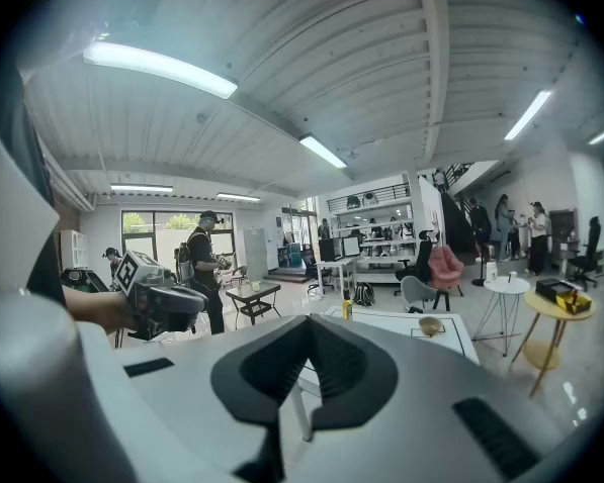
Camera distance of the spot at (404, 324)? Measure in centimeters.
64.2 centimeters.
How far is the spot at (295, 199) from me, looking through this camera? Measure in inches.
185.2 inches.
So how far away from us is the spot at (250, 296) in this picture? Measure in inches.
70.8 inches.
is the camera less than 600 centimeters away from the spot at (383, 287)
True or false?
True.
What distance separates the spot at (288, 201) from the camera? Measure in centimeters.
487.4 centimeters.
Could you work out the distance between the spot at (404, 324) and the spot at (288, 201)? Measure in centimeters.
467.7 centimeters.
